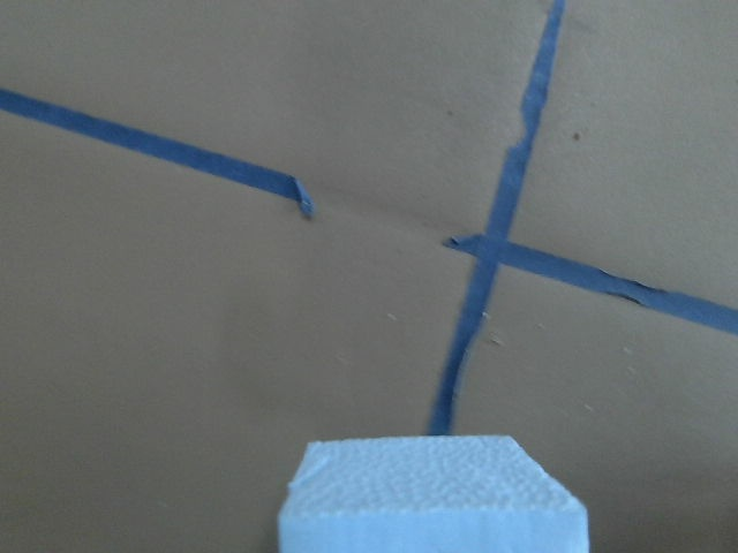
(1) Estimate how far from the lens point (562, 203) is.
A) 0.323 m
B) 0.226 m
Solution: B
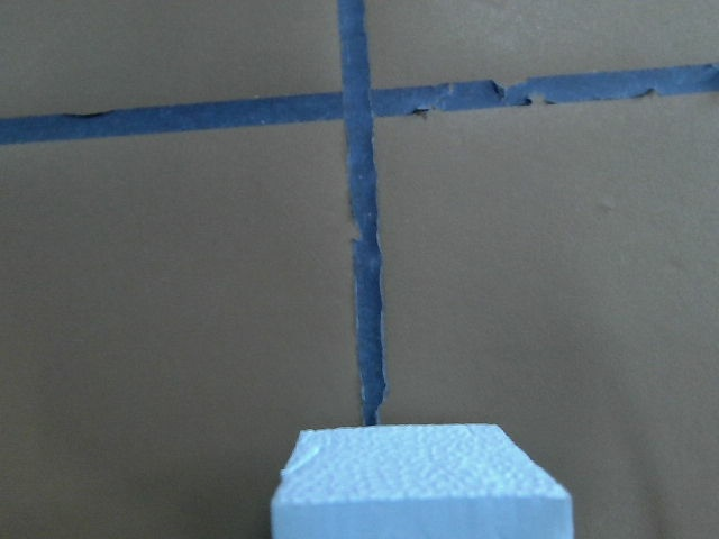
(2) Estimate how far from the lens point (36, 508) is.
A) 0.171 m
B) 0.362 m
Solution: A
